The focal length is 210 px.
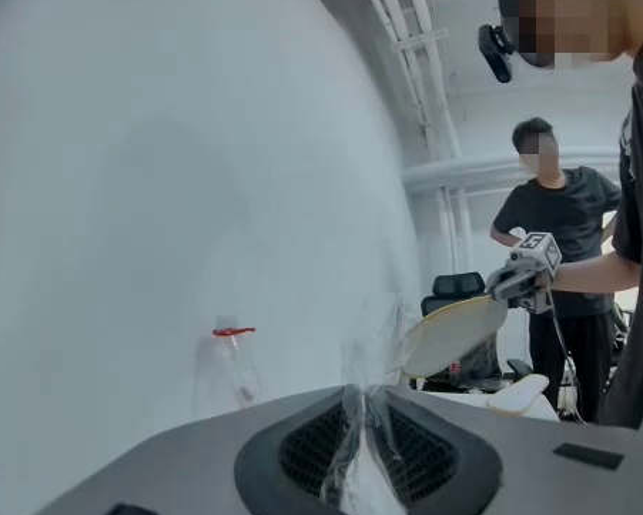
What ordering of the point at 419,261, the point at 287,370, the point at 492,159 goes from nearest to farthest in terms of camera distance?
the point at 287,370
the point at 492,159
the point at 419,261

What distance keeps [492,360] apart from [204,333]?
55.71 inches

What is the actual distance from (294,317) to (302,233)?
21.6cm

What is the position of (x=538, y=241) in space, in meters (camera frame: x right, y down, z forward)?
(0.436, -0.046, 0.308)

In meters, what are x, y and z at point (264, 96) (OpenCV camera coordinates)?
(-0.154, -0.405, 0.487)

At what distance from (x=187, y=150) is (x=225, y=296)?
0.25 metres

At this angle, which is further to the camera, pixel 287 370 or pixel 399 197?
pixel 399 197

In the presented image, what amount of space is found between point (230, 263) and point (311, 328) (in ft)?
0.91

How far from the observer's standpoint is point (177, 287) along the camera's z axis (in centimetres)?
29.7

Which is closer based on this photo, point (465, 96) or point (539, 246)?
point (539, 246)

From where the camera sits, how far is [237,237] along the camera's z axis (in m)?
0.40

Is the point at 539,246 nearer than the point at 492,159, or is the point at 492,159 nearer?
the point at 539,246

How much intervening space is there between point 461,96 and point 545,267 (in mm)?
2569

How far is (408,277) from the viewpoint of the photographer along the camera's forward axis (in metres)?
1.56

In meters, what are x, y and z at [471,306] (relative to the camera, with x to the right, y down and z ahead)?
(0.268, 0.084, 0.322)

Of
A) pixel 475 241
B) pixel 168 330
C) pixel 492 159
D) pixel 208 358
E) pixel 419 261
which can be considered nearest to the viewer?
pixel 168 330

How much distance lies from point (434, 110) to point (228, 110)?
2.15 metres

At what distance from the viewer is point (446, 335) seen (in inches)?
12.79

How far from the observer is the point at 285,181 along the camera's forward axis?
53.4cm

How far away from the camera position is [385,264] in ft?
3.66

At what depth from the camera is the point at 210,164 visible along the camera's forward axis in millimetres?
365

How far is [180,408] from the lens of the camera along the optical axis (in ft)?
0.83

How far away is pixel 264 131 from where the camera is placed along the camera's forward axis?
48.3 cm
